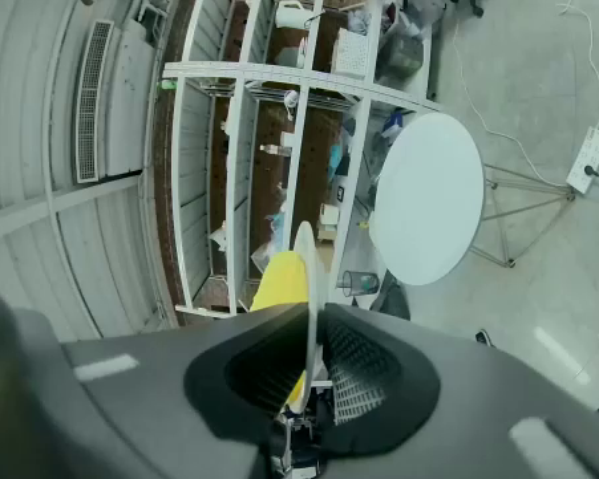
Input: Between the tabletop seen at column 429, row 198 and pixel column 165, row 74, which is further from where the shot was taken?
Output: Pixel column 165, row 74.
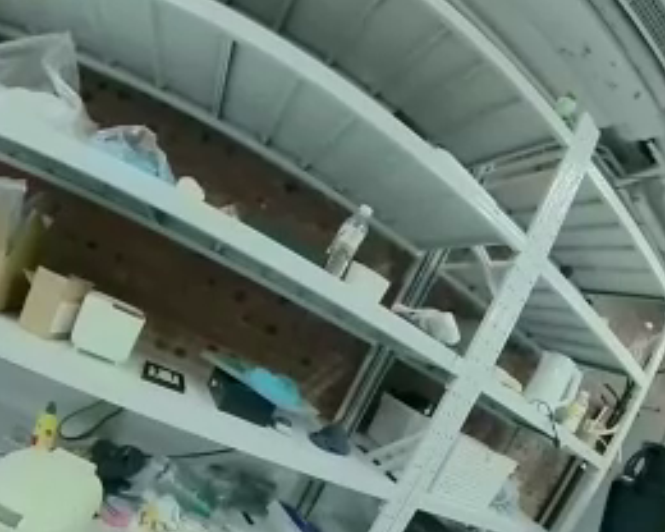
Input: Between pixel column 423, row 257 and pixel column 635, row 185, which is further from where the shot was taken?
Output: Pixel column 635, row 185.
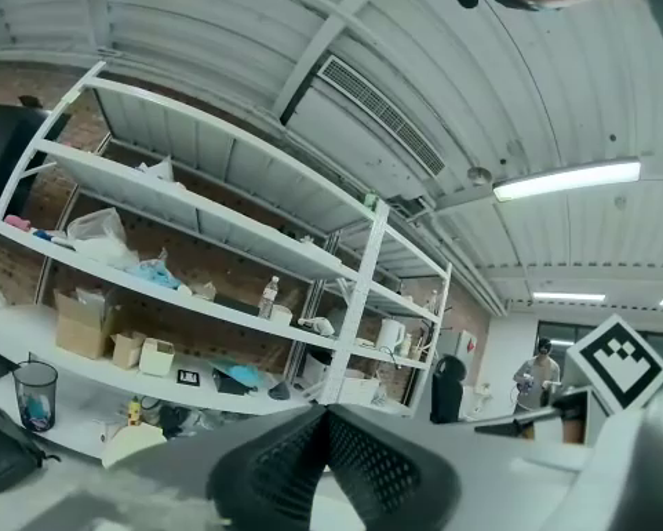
Input: Between pixel column 492, row 382 and pixel column 257, row 275, which is further from where the shot was taken?
Output: Pixel column 492, row 382.
